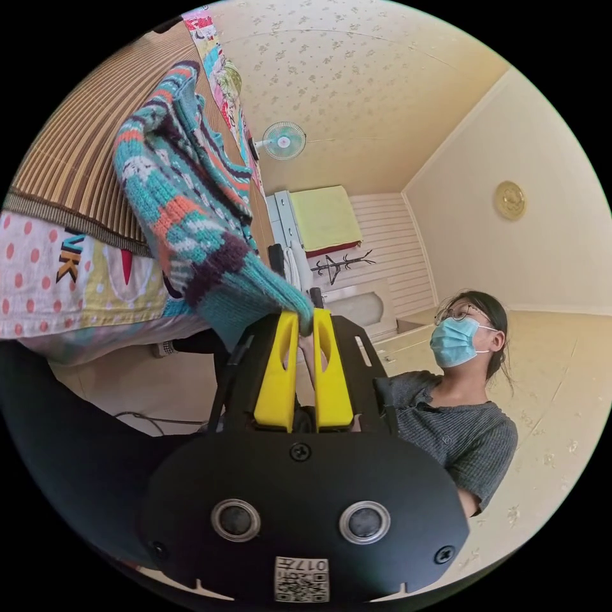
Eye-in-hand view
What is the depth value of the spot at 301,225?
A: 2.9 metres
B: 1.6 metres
A
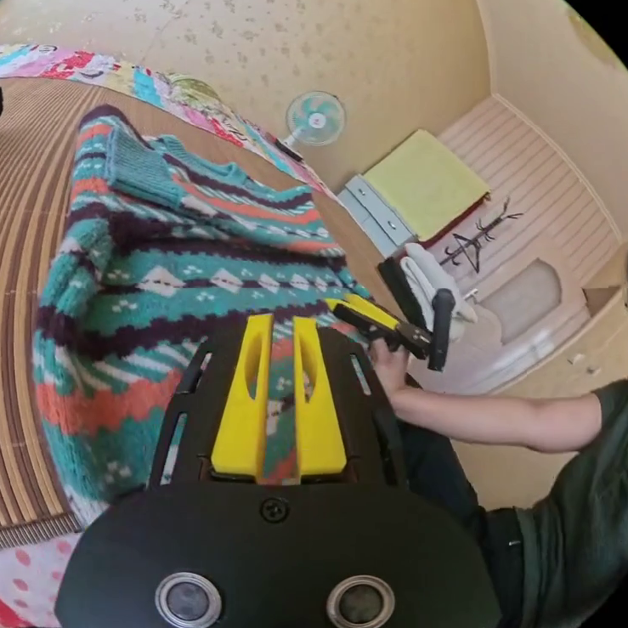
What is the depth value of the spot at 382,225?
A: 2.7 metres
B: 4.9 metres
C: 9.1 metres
A
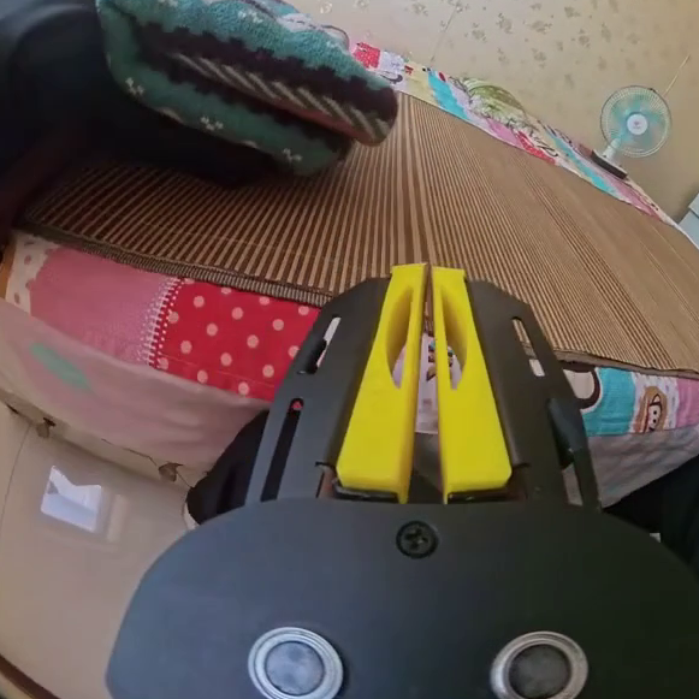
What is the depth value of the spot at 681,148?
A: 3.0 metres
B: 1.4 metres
B
